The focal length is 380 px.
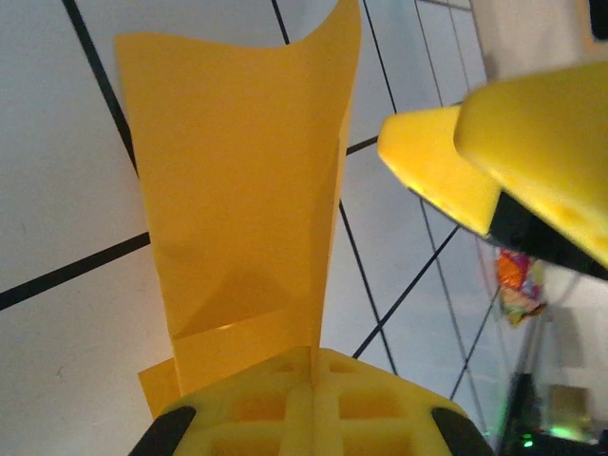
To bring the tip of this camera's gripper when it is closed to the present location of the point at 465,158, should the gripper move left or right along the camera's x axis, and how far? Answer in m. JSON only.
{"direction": "right", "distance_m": 0.036}

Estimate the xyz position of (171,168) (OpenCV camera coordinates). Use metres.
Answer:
(-0.046, -0.022, 0.132)

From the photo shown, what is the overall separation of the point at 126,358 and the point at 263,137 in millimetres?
100

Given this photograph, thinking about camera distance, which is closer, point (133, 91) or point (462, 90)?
point (133, 91)

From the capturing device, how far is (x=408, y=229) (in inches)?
10.31

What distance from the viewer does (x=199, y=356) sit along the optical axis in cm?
13.0

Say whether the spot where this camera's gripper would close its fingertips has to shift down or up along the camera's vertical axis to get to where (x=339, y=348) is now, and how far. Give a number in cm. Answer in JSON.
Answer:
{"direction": "down", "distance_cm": 2.5}

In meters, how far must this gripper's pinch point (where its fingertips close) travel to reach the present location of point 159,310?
0.056

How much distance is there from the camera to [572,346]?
2.008ft

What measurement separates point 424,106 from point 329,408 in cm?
29.9

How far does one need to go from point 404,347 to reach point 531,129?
0.189 metres

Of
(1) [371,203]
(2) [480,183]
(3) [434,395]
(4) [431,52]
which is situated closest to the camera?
(3) [434,395]

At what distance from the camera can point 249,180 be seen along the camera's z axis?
0.155 meters

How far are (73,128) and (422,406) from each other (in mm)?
115

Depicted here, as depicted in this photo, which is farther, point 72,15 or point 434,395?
point 72,15

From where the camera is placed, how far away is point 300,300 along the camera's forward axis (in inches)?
6.21

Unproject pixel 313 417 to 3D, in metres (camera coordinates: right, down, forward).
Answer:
(0.002, 0.031, 0.062)

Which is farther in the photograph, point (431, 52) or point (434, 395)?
point (431, 52)

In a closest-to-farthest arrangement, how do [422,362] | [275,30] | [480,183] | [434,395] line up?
1. [434,395]
2. [480,183]
3. [275,30]
4. [422,362]

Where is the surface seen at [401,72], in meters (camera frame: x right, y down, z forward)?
(0.076, -0.121, 0.286)

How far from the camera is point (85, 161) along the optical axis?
11.0cm

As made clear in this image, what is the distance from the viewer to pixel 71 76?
0.362 ft

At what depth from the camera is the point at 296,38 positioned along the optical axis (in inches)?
7.63

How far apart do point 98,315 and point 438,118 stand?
13.6 cm

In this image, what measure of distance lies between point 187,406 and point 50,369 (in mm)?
58

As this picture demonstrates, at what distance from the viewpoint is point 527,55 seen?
506 mm

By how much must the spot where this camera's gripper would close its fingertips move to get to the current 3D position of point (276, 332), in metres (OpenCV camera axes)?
(-0.011, 0.006, 0.055)
